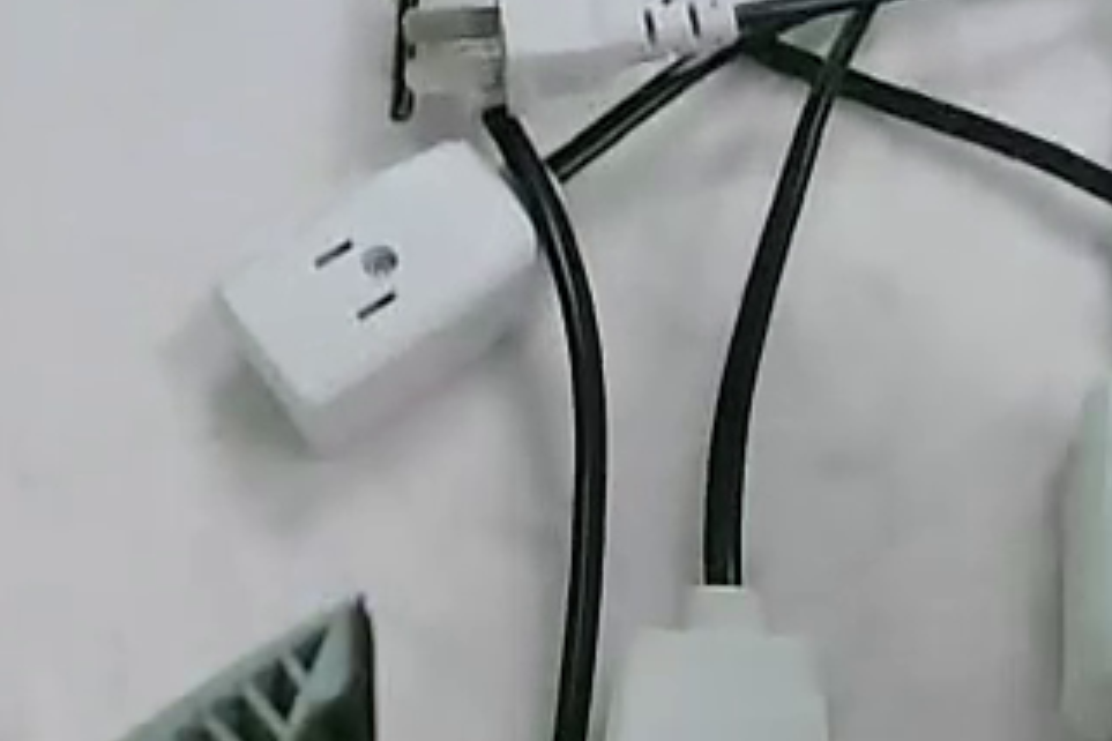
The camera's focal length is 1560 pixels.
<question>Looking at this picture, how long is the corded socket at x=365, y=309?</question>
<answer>1.9 inches</answer>
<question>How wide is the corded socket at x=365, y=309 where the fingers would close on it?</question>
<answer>1.2 inches</answer>
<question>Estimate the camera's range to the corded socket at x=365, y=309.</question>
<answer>9.5 inches</answer>
